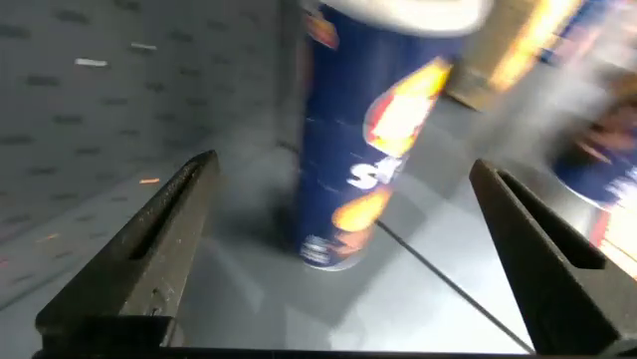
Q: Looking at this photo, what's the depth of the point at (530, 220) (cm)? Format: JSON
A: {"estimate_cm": 9}
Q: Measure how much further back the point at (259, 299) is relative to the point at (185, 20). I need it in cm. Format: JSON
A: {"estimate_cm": 4}
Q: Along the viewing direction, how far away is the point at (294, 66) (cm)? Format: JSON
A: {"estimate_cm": 28}
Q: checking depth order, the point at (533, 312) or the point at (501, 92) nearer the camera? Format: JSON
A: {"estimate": "point at (533, 312)"}
